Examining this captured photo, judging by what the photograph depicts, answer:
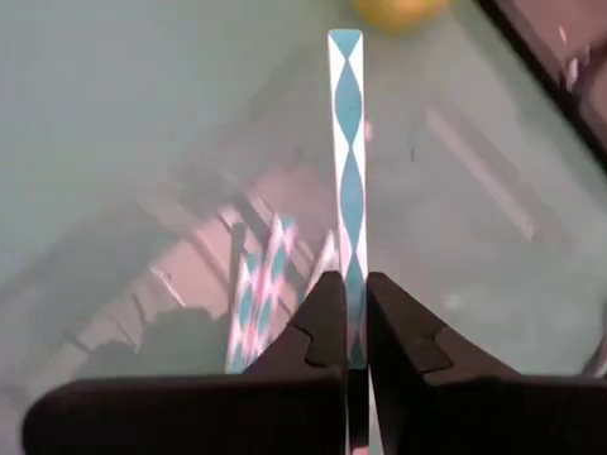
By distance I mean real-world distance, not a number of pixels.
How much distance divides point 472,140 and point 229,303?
21.7 centimetres

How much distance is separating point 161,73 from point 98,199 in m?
0.088

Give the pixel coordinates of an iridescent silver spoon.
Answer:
[348,164]

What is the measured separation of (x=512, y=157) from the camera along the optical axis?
0.318 m

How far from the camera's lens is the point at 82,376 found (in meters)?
0.210

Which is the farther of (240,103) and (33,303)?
(240,103)

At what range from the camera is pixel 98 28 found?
0.842ft

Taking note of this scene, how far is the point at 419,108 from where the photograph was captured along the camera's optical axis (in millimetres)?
305

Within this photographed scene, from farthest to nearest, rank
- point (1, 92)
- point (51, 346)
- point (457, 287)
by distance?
1. point (457, 287)
2. point (1, 92)
3. point (51, 346)

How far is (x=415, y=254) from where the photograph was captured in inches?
10.79

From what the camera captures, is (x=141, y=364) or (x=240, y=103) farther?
(x=240, y=103)

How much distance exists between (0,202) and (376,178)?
218mm

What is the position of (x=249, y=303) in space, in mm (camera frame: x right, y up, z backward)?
(-31, -44, -238)

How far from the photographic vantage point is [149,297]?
227mm

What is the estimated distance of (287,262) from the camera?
251 mm

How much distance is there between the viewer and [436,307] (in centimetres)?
26.8

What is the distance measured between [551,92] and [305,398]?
1.285ft

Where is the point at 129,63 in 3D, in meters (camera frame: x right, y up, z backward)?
(-0.106, 0.101, -0.256)
